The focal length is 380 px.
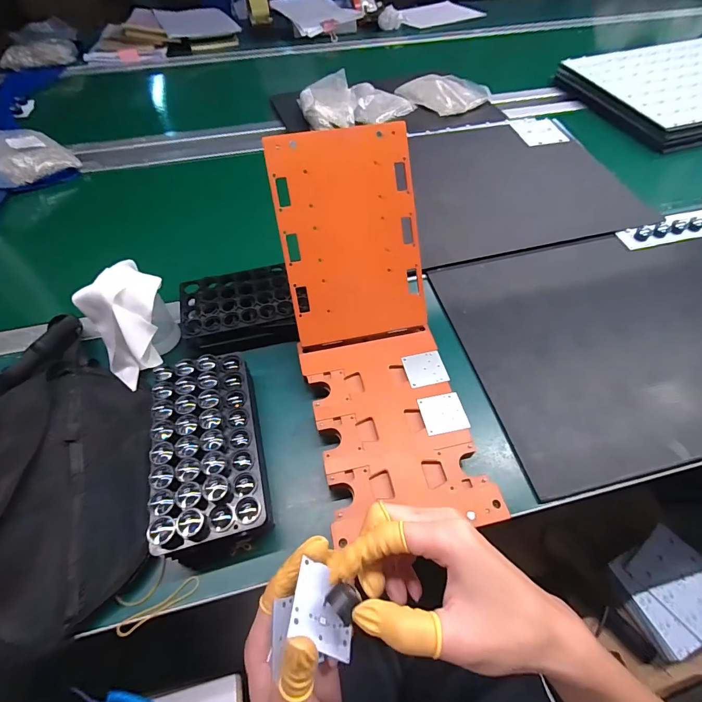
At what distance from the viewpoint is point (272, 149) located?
0.404 m

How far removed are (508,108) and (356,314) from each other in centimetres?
75.9

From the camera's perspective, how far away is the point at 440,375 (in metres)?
0.445

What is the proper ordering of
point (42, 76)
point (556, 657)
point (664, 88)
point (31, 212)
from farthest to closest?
point (42, 76), point (664, 88), point (31, 212), point (556, 657)

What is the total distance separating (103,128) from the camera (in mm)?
1210

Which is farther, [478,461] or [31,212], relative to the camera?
[31,212]

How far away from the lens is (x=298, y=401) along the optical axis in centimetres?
48.4

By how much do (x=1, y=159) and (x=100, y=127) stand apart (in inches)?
24.41

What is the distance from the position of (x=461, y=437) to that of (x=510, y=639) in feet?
0.680

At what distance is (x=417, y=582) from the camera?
26.4cm

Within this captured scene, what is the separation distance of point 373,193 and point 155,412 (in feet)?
1.097

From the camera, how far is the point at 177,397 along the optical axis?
1.299 feet

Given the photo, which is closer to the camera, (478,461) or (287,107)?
(478,461)

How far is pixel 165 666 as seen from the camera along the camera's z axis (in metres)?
0.822

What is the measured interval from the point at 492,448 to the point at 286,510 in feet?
0.792

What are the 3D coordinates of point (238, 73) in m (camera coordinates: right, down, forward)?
(-0.358, -0.881, 1.196)

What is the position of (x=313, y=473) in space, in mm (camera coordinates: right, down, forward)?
(-42, 137, 420)

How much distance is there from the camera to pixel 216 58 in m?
1.154

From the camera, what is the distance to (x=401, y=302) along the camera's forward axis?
465 mm

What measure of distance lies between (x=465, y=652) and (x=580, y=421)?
34.2cm

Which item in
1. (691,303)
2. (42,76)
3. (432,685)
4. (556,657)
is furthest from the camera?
(42,76)

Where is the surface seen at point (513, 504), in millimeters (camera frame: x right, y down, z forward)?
(172, 163, 400)

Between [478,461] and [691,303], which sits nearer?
[478,461]
